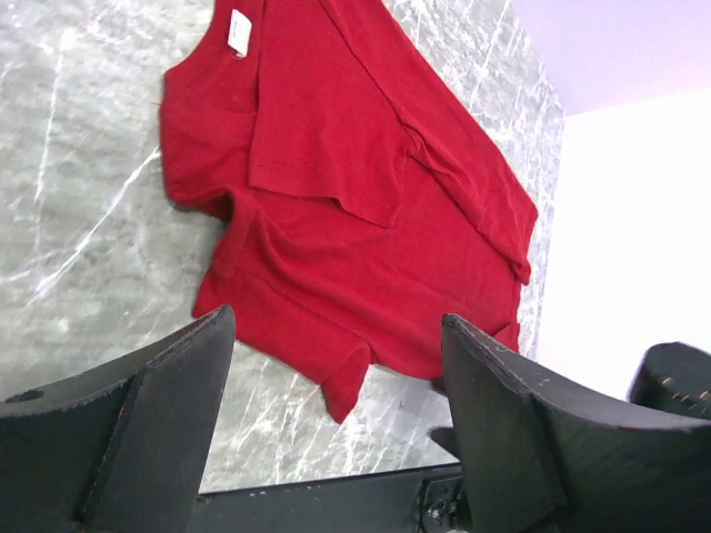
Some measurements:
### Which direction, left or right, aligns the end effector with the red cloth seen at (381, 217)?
right

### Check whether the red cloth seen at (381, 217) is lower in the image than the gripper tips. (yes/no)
no

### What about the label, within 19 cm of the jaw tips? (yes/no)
no

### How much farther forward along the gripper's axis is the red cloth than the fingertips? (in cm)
about 24.2 cm

